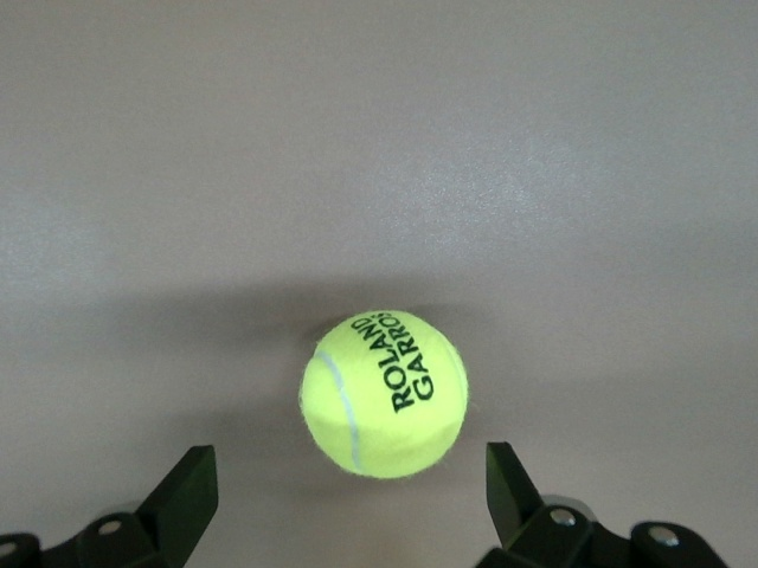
the tennis ball @ (385,387) span across = 6.5 centimetres
